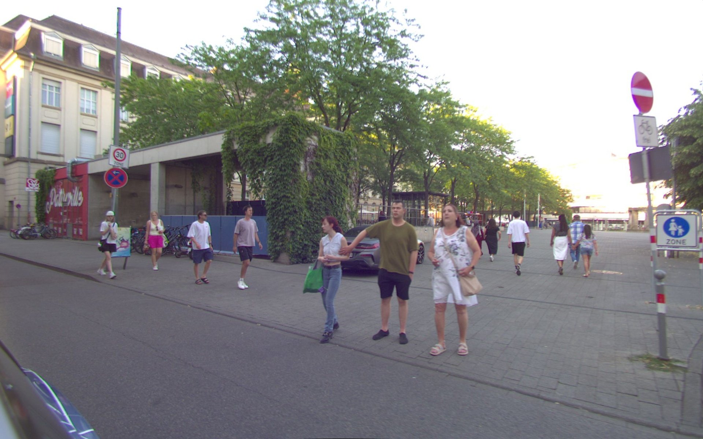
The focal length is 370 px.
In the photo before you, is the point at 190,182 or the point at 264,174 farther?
the point at 190,182

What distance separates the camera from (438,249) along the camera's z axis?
4490mm

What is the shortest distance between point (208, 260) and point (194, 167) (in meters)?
10.0

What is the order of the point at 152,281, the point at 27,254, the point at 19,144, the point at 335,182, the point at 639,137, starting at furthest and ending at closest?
the point at 19,144, the point at 27,254, the point at 335,182, the point at 152,281, the point at 639,137

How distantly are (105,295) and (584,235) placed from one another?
39.7 feet

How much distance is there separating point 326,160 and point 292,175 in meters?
2.04

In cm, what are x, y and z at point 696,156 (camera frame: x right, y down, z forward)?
(1294, -224, 1350)

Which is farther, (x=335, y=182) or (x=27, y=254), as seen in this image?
(x=27, y=254)

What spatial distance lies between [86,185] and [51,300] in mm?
20277

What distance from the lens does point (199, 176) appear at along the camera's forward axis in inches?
717

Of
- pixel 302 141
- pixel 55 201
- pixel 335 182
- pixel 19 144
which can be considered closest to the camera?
pixel 302 141

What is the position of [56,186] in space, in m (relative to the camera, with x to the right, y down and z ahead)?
(-21.74, -2.31, 27.39)

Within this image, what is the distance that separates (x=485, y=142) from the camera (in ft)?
122

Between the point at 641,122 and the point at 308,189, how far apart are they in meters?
9.78

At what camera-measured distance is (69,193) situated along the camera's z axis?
25804mm

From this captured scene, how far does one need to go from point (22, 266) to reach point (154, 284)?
7.24 meters

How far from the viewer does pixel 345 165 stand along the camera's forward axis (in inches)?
587

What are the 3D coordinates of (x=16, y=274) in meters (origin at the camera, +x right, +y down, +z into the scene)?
(-9.44, 1.57, 10.46)

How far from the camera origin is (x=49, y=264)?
12407 mm

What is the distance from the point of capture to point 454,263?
4.21 metres

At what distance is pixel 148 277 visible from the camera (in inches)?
391

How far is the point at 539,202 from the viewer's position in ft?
238

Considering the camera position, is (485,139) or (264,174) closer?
(264,174)
